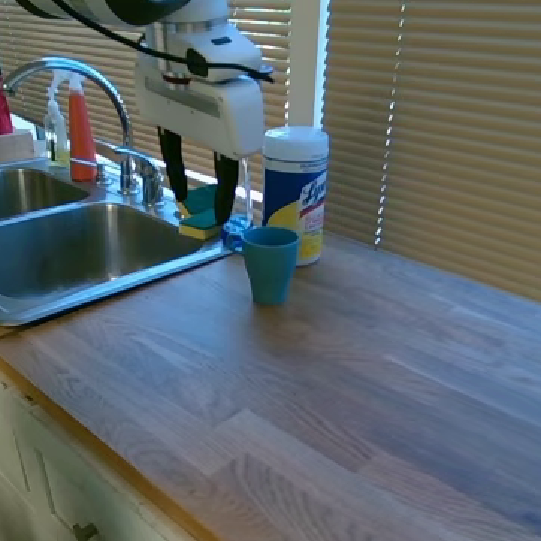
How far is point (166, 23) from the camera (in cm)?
57.0
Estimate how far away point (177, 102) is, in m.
0.650
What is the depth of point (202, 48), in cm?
56.4
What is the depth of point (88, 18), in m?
0.531
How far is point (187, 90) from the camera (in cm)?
63.0
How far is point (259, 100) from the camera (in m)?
0.593
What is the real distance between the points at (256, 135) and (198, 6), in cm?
12.8
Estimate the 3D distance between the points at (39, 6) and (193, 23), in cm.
14.3
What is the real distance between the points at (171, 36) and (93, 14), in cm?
8.7
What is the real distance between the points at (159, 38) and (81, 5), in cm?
9.4
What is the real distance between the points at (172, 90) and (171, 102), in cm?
1.3
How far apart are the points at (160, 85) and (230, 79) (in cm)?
12.4
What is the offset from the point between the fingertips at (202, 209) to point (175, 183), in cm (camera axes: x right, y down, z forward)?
-3.4, -3.4, 0.2
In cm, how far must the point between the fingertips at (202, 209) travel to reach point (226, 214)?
5.1
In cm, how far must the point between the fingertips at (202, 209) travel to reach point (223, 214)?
5.2
